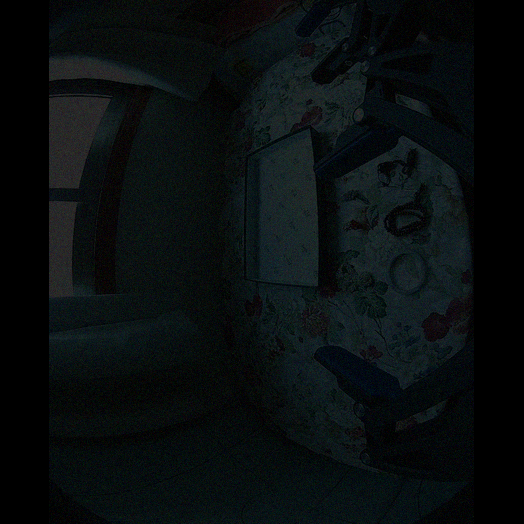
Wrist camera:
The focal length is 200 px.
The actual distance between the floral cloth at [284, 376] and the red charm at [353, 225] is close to thirty-eight centimetres.
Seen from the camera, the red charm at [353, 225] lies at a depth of thirty-one centimetres.
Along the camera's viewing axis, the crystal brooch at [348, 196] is thirty-two centimetres out.
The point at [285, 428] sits forty-two centimetres from the camera.
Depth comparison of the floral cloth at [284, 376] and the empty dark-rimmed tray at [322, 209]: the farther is the floral cloth.
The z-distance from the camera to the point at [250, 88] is fifty-four centimetres.
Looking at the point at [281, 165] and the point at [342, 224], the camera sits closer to the point at [342, 224].
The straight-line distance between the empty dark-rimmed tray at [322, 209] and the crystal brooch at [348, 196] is six centimetres.
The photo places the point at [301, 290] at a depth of forty-one centimetres.
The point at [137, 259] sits fifty-four centimetres from the camera.
